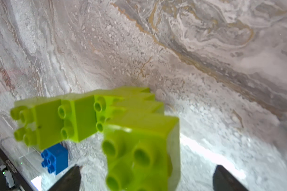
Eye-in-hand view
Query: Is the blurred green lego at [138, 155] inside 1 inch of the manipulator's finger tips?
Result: No.
